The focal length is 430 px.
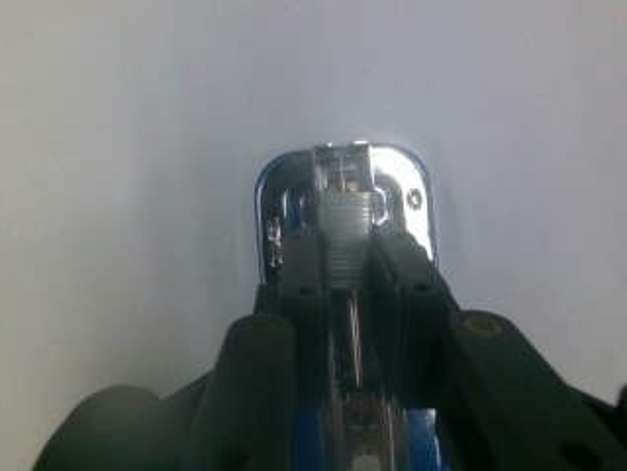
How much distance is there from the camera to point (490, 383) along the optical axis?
0.191ft

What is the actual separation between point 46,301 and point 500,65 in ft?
0.583

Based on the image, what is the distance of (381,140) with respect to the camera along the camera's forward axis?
145 mm

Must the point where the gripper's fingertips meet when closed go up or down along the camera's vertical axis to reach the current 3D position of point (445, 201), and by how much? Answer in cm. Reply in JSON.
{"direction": "up", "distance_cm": 2.0}

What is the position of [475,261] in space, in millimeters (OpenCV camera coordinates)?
(53, 9, 141)

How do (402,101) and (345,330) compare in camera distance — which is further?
(402,101)

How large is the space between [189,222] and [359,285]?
0.075 metres

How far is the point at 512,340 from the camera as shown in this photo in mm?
68

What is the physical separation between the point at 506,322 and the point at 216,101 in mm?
119

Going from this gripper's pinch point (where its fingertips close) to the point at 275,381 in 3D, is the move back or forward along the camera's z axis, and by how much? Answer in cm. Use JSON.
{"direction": "back", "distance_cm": 5.3}

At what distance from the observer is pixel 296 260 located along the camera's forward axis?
0.087m

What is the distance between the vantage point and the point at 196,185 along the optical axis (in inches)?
5.82

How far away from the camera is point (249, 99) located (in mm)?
149

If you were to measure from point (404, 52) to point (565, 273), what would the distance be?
0.091 meters

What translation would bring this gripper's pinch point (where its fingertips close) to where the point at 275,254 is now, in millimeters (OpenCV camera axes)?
(-18, -3, 6)

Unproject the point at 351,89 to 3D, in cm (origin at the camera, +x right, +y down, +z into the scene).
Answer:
(1.3, -5.0, 14.7)

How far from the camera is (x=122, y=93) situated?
0.152 m

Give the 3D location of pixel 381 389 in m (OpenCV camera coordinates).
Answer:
(0.015, 0.034, 0.095)

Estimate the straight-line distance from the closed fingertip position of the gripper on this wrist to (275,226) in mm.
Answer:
25

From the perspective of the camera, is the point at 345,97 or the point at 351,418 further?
the point at 345,97

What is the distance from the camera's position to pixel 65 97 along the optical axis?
0.153 metres

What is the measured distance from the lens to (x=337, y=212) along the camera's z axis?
0.322ft

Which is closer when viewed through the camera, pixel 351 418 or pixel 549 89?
pixel 351 418

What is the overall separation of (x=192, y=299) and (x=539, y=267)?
0.380 feet

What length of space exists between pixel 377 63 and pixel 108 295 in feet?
0.404
